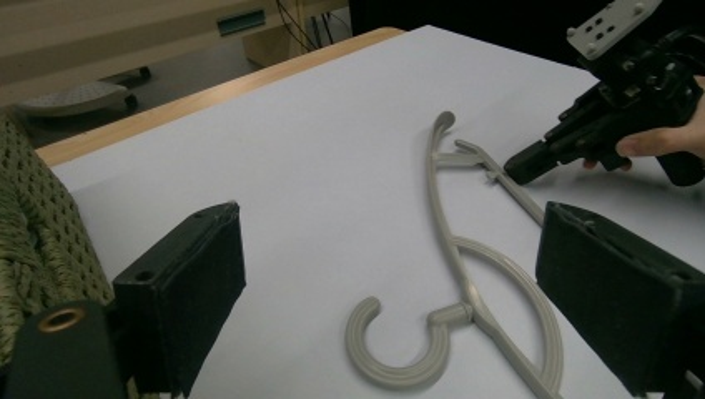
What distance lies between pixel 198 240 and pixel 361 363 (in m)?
0.170

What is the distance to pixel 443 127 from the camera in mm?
395

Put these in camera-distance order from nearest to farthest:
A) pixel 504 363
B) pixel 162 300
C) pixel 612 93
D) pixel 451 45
1. pixel 162 300
2. pixel 504 363
3. pixel 612 93
4. pixel 451 45

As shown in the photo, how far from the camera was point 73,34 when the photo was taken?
1.118 meters

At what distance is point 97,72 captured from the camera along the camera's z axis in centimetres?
120.7

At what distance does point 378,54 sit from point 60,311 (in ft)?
1.876

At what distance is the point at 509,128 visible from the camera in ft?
1.318

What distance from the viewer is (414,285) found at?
25.9cm

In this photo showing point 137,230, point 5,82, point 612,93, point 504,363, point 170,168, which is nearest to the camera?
point 504,363

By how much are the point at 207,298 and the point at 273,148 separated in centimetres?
32.4

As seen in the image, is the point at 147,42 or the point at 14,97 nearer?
the point at 14,97

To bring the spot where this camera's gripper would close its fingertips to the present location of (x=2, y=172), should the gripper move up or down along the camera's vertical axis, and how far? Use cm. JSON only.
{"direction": "up", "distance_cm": 2.2}

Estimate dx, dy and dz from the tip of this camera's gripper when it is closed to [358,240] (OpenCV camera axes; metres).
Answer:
(-0.006, 0.026, 0.178)

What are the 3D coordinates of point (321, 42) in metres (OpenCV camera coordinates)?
(-0.162, -0.806, 1.853)

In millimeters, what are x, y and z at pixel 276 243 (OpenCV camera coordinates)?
(-62, 36, 291)

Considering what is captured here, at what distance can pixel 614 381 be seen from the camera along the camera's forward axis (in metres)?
0.207

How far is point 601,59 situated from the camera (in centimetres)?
26.4

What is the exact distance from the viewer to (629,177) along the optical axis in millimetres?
334

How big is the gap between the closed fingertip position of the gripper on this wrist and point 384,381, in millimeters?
137

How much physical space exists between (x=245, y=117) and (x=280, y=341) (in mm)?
293

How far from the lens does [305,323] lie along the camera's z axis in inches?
9.45

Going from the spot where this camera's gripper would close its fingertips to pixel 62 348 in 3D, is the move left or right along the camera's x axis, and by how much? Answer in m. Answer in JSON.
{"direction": "left", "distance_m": 0.053}

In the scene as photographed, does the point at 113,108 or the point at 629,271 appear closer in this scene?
the point at 629,271

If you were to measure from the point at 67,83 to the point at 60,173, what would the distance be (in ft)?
3.550

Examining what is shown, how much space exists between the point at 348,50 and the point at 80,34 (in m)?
1.025

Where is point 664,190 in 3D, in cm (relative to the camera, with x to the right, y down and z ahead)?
(27.7, -0.8, 31.8)

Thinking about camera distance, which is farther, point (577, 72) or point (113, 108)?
point (113, 108)
